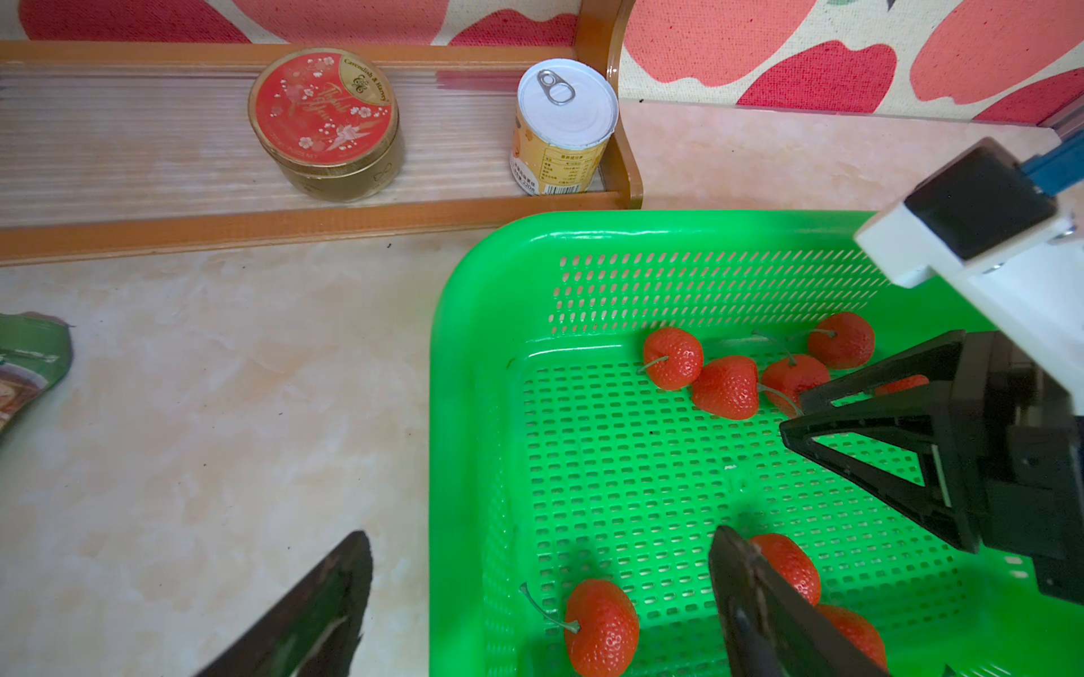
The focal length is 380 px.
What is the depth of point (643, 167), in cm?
35.0
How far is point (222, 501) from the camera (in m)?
0.212
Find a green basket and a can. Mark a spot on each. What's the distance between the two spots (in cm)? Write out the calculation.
Green basket: at (589, 478), depth ~ 23.8 cm
Can: at (322, 97), depth ~ 27.0 cm
Gap across the image ~ 30.5 cm
Depth gap = 27.0 - 23.8 = 3.2 cm
Distance = sqrt(gap across the image**2 + depth gap**2) = sqrt(30.5**2 + 3.2**2) = 30.7 cm
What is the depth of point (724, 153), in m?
0.371
